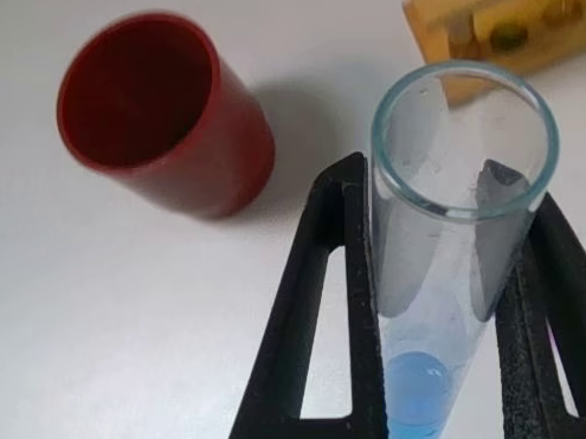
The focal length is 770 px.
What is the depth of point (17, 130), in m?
0.48
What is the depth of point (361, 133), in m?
0.42
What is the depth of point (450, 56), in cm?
40.8
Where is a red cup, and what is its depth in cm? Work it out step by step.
Location: (160, 113)
Opposite edges: (73, 60), (273, 163)
Size in the image = sqrt((273 - 73)^2 + (163 - 60)^2) = 225 px
True size ≈ 11.1 cm
Depth = focal length * true size / size in the image = 770 * 11.1 / 225 = 38.0 cm
